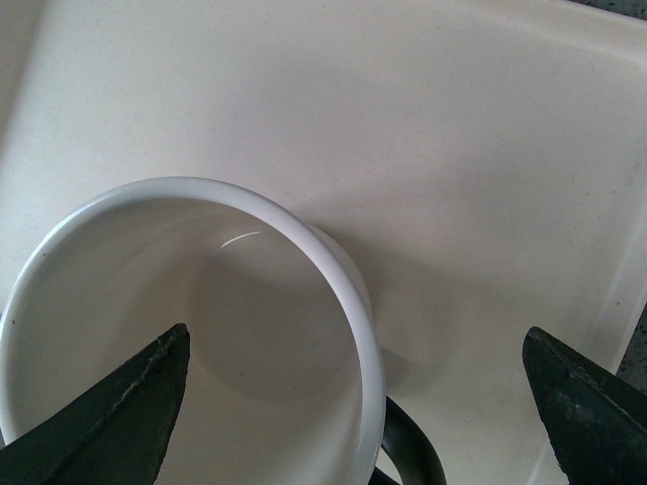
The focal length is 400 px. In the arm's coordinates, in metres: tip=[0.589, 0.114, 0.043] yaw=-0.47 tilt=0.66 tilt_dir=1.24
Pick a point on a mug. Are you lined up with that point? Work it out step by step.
Mug: at (286, 404)
Going straight down, the gripper lands at: (355, 337)
Error right in the image: about -0.030 m
Error up in the image: about -0.036 m
Image right, in the arm's axes = (cos(yaw), sin(yaw)) = (cos(-0.47), sin(-0.47)) = (0.892, -0.453)
Image up, in the arm's axes = (-sin(yaw), cos(yaw)) = (0.453, 0.892)
Move = error right * image right + error up * image up = -0.030 * (0.892, -0.453) + (-0.036) * (0.453, 0.892) = (-0.043, -0.019) m
New position = tip + move = (0.589, 0.114) + (-0.043, -0.019) = (0.546, 0.095) m
Length of the move = sqrt((-0.043)^2 + (-0.019)^2) = 0.047 m
Lined up (within 0.02 m)? 0.047 >= 0.02, so no
